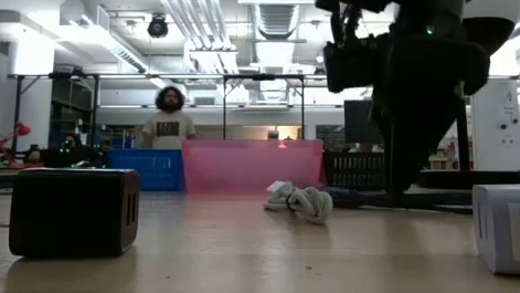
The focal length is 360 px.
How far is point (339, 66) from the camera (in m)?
0.307
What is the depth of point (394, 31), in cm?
30.5
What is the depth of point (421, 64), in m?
0.224
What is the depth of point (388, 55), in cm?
23.4
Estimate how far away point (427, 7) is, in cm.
30.0
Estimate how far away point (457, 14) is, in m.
0.301
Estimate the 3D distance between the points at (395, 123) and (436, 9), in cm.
10.5
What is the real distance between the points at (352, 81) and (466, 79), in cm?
11.8
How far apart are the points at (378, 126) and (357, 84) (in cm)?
4.4
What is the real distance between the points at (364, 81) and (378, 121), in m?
0.039
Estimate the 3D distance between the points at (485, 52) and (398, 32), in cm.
9.4
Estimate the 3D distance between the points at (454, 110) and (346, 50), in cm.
9.2
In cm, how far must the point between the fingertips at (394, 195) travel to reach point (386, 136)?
5.8
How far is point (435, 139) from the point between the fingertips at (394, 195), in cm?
5.8
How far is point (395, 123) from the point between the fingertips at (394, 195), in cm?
6.4
